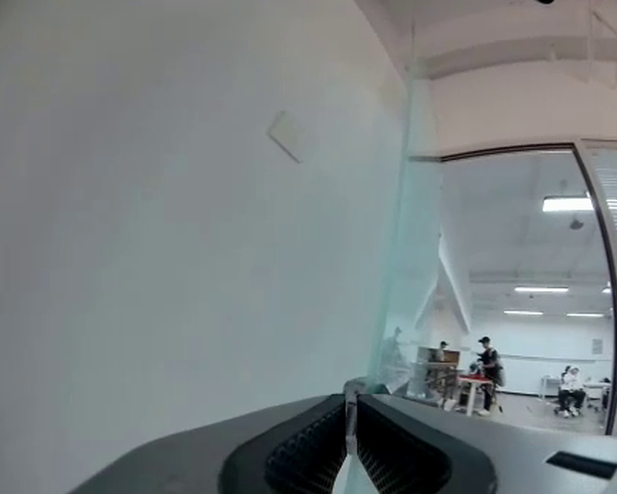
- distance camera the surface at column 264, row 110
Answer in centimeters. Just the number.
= 42.7
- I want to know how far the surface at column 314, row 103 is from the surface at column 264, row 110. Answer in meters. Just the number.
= 0.186
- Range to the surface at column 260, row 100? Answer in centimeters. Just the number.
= 41.9
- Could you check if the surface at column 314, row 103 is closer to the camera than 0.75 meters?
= Yes
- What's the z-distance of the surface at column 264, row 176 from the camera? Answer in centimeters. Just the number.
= 41.6
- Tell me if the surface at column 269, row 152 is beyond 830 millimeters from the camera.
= No
